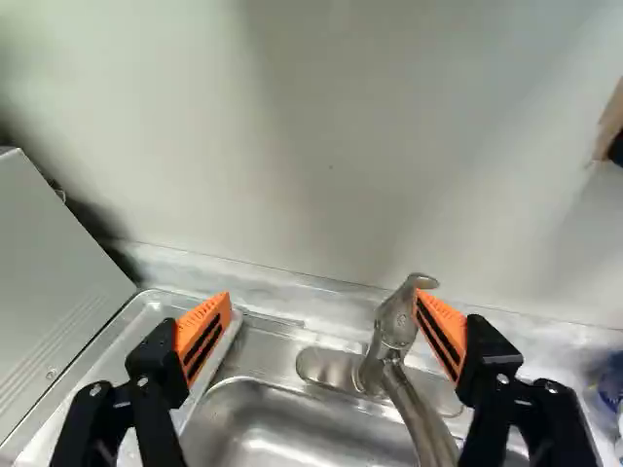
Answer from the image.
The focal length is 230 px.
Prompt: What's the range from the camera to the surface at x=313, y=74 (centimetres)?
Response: It's about 20.2 centimetres away.

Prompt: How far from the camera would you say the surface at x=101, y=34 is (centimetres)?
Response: About 21.5 centimetres from the camera.

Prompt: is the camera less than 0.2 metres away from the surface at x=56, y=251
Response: No

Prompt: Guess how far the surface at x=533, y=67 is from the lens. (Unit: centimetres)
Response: 16.3 centimetres from the camera.

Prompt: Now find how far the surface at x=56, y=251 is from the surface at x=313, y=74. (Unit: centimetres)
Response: roughly 42.2 centimetres

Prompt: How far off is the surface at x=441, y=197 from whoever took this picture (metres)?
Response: Looks like 0.252 metres.

